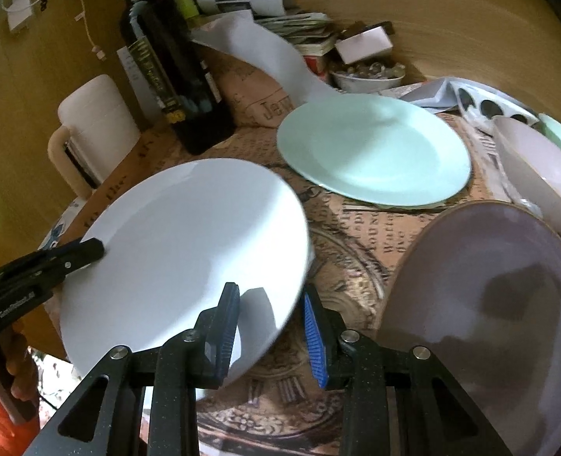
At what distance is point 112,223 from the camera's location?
17.4cm

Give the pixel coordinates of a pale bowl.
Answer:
[539,173]

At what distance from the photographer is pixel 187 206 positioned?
0.569 feet

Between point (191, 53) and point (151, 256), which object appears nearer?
point (151, 256)

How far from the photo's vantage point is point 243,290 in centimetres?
11.8

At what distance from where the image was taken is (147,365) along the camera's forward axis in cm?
6.0

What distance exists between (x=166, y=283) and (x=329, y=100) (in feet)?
0.824

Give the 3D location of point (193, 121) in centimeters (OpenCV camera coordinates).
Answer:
(-9.4, -11.8, 23.2)

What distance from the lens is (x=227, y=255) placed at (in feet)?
0.460

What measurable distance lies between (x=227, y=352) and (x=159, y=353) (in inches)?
0.92

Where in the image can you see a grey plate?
(488,298)

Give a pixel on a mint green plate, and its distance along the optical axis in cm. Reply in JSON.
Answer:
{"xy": [371, 146], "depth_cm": 19.9}

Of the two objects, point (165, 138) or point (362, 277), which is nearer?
point (362, 277)

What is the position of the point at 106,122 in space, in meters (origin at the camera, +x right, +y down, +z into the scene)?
(-0.186, -0.116, 0.191)

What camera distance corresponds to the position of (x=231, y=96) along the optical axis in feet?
0.792

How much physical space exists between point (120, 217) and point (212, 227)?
9.7cm

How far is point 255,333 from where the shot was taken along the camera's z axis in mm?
94

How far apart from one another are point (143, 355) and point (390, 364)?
8.2 cm

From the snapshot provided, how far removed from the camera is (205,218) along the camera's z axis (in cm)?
16.3

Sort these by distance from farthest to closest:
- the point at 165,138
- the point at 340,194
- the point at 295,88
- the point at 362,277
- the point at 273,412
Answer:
the point at 165,138
the point at 295,88
the point at 340,194
the point at 362,277
the point at 273,412
